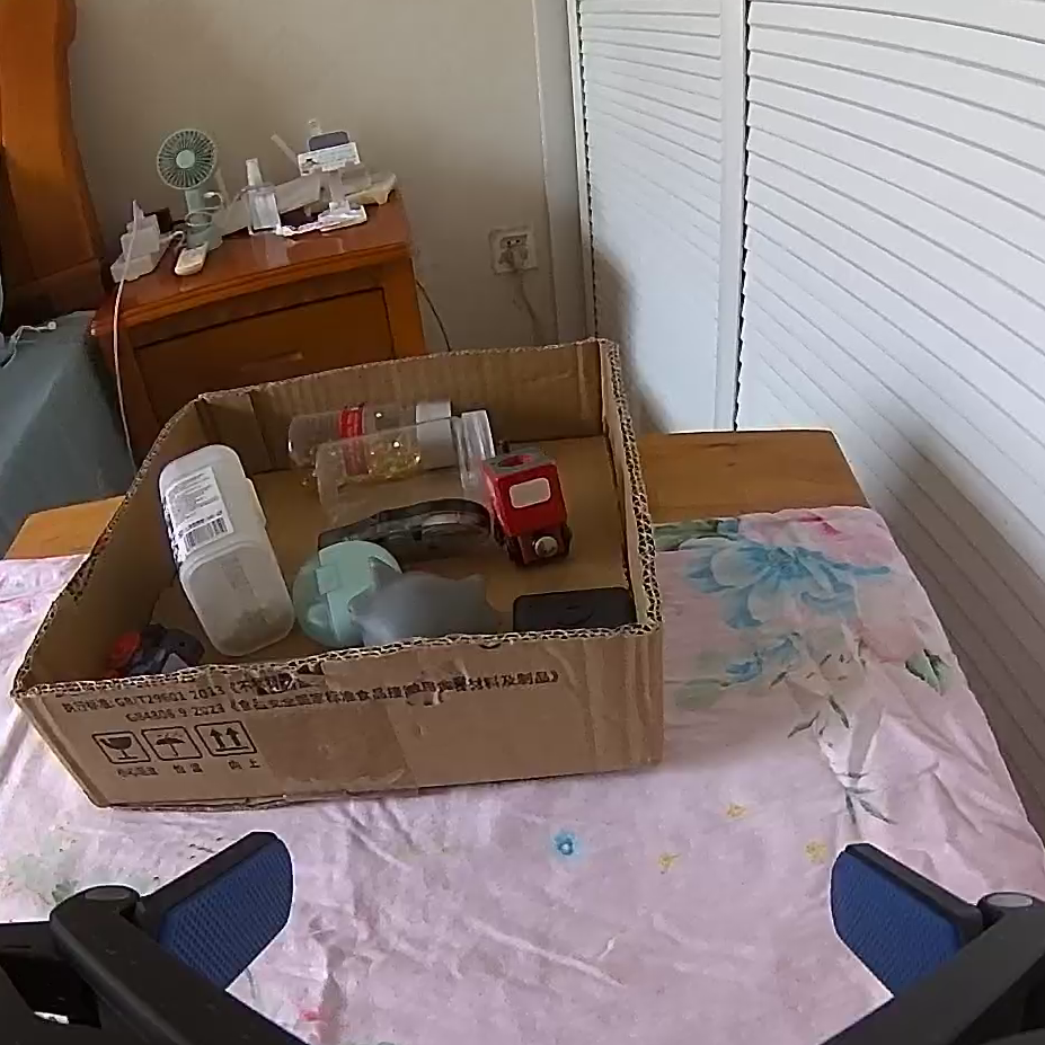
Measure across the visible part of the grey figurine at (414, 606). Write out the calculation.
Real size ≈ 5.4 cm
Endpoints: (353, 613), (485, 598)
Size in the image = sqrt((485 - 353)^2 + (613 - 598)^2) = 133 px
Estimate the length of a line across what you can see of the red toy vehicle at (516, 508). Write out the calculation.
Real size ≈ 3.2 cm
Endpoints: (491, 514), (562, 500)
Size in the image = sqrt((562 - 491)^2 + (514 - 500)^2) = 72 px
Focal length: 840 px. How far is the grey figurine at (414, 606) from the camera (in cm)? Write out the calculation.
Depth = focal length * real size / size in the image = 840 * 5.4 / 133 = 34.1 cm
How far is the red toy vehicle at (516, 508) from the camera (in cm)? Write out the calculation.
Depth = focal length * real size / size in the image = 840 * 3.2 / 72 = 37.3 cm
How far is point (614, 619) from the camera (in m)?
0.354
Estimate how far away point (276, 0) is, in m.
1.048
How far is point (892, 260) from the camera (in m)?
0.509
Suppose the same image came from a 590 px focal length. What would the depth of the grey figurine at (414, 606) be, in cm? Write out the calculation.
Depth = focal length * real size / size in the image = 590 * 5.4 / 133 = 24.0 cm
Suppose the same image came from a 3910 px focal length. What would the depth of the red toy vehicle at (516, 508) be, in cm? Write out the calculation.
Depth = focal length * real size / size in the image = 3910 * 3.2 / 72 = 173.8 cm
